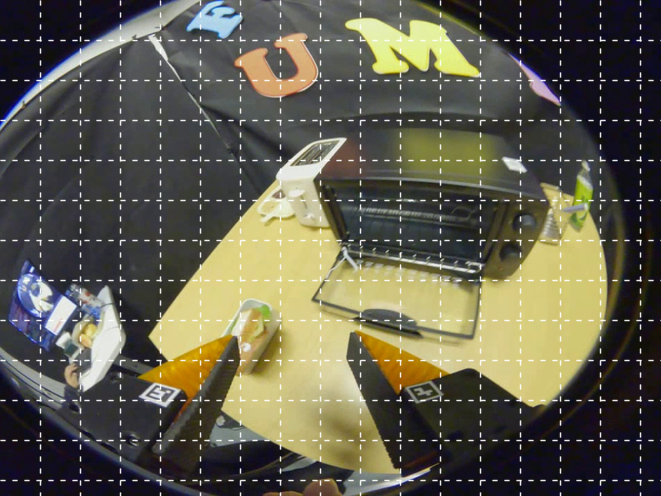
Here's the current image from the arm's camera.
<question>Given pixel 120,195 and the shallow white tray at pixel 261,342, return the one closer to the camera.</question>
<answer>shallow white tray at pixel 261,342</answer>
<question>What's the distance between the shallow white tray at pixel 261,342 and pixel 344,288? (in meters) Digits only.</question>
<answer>0.183</answer>
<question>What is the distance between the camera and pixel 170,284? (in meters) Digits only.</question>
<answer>0.808</answer>
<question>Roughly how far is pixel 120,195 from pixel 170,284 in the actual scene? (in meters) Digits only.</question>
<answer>0.518</answer>
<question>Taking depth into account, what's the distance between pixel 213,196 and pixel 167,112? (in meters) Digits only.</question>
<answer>0.518</answer>
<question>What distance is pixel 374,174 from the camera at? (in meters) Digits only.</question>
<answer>0.298</answer>
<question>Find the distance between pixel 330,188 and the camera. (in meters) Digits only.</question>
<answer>0.334</answer>
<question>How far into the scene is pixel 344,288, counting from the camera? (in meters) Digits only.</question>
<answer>0.400</answer>
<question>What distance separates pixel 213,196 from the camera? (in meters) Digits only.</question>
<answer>0.857</answer>
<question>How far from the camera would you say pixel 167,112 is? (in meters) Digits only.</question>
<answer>0.545</answer>
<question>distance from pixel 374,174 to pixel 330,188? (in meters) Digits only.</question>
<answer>0.075</answer>
